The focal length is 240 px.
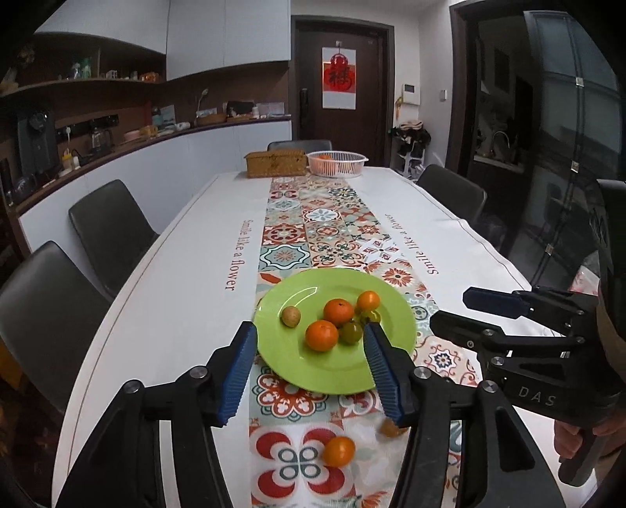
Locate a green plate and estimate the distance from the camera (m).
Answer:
(313, 375), 0.251 m

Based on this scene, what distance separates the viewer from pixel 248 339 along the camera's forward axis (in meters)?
0.112

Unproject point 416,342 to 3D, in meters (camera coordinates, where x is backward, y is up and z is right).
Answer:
(-0.299, -0.106, 0.147)

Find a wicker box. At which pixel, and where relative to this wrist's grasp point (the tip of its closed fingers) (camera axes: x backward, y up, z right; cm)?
(275,163), offset (-80.3, 46.0, -14.6)

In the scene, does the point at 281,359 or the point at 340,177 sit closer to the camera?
the point at 281,359

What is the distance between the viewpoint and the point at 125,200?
0.821 m

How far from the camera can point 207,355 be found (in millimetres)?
285

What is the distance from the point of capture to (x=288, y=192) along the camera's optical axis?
796 mm

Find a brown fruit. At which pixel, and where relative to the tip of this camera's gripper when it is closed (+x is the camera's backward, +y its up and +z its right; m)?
(388,428), offset (-0.060, -0.127, 0.078)

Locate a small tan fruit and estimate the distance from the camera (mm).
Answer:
[290,315], 314 mm

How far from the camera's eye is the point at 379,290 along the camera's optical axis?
1.190 ft

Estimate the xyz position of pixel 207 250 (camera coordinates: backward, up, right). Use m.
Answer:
(-0.497, 0.034, -0.226)

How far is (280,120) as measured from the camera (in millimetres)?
1639

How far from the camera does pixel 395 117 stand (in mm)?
1902

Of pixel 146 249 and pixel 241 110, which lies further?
pixel 241 110

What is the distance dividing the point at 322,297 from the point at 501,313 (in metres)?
0.262

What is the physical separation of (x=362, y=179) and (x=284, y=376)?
863mm

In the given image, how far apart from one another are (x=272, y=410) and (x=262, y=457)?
0.059 metres

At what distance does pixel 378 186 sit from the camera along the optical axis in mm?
861

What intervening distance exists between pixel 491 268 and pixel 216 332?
0.568 metres

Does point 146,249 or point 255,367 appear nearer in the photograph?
point 255,367
